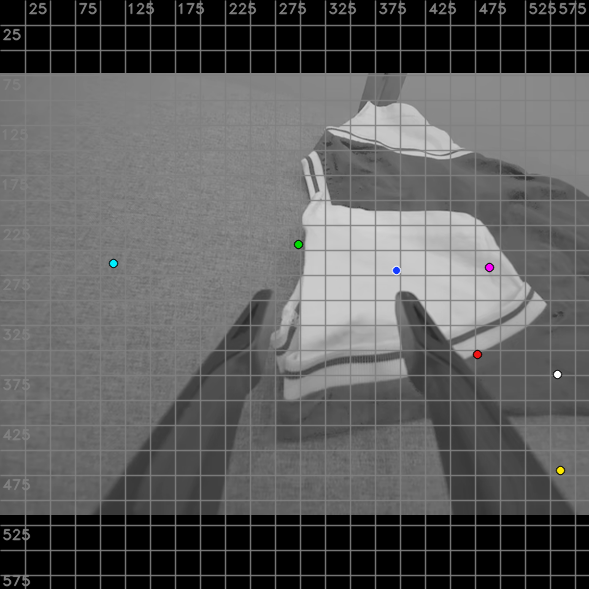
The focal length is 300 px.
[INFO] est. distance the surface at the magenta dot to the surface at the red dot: 59mm
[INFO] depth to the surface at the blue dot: 161mm
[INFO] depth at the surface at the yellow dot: 130mm
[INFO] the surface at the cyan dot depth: 156mm
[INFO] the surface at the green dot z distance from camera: 181mm
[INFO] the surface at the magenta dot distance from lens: 165mm
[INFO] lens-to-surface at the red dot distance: 140mm
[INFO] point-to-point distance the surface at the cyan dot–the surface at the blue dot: 148mm
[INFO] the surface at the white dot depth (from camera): 146mm
